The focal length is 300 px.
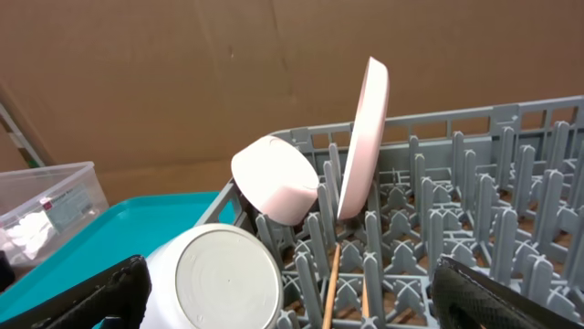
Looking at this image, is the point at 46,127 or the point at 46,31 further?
the point at 46,127

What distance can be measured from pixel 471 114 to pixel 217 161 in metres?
0.527

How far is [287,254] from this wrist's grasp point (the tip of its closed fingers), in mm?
274

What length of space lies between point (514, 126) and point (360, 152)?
0.267 metres

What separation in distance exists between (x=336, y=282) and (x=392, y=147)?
24.1cm

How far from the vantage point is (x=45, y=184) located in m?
0.624

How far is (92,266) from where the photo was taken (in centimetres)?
42.7

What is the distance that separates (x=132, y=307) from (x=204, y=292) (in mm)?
118

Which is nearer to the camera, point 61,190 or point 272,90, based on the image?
point 61,190

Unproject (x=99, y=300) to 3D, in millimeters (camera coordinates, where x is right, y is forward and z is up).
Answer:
(-46, 72, -34)

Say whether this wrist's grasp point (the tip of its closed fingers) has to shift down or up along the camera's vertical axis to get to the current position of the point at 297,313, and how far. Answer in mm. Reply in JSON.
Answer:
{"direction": "down", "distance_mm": 108}

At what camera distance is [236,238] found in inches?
9.37

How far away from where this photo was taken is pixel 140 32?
61.5cm

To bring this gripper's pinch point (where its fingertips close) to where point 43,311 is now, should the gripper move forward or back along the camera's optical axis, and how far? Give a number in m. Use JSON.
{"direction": "back", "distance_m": 0.034}

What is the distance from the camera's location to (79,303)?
0.065 m

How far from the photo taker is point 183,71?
2.079ft

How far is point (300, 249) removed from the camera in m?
0.343

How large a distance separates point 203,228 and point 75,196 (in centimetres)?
41.8

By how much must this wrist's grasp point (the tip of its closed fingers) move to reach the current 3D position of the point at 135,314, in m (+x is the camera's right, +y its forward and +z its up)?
(-0.046, -0.007, -0.011)

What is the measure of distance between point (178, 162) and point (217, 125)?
0.167m

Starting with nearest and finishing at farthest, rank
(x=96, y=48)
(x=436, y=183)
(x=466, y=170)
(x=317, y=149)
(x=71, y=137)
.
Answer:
(x=466, y=170) < (x=436, y=183) < (x=317, y=149) < (x=96, y=48) < (x=71, y=137)

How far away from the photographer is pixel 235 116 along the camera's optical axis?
655 mm

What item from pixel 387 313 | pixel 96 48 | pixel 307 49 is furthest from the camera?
pixel 96 48

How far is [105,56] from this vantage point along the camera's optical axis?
0.662 m

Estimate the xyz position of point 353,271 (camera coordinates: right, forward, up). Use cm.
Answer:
(6.9, 31.8, -11.7)

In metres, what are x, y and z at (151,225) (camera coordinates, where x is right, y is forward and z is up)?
(-0.236, 0.502, -0.106)

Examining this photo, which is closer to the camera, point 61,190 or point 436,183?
point 436,183
